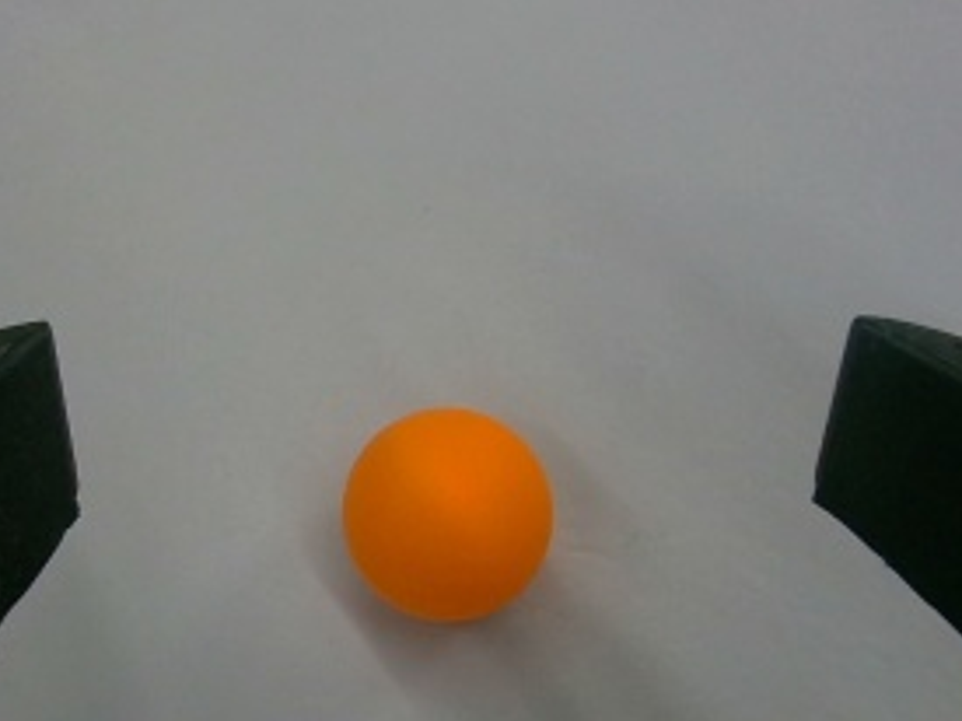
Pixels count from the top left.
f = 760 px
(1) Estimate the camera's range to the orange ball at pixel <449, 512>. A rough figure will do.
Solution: ~13 centimetres
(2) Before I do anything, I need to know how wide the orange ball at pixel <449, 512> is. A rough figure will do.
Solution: ~4 centimetres
